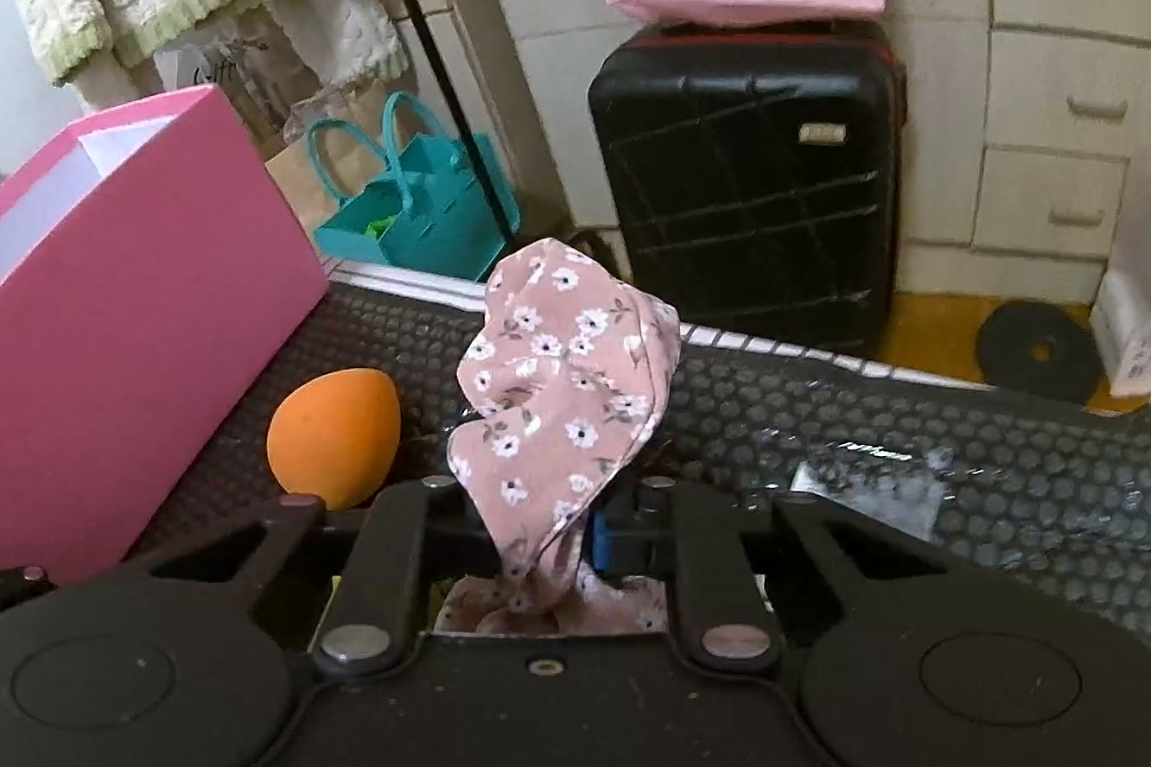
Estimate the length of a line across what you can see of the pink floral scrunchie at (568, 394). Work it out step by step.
Actual size ≈ 3.3 cm
Opposite edges: (451, 432), (644, 443)
Apparent size = √((644 - 451)² + (443 - 432)²) = 193 px
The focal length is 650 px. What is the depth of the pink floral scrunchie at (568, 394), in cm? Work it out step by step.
Distance from the camera = focal length × actual size / apparent size = 650 × 3.3 / 193 = 11.1 cm
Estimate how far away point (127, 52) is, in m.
0.759
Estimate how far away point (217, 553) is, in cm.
7.4
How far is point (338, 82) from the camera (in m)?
1.124
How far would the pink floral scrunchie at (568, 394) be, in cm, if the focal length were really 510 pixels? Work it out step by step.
Distance from the camera = focal length × actual size / apparent size = 510 × 3.3 / 193 = 8.7 cm
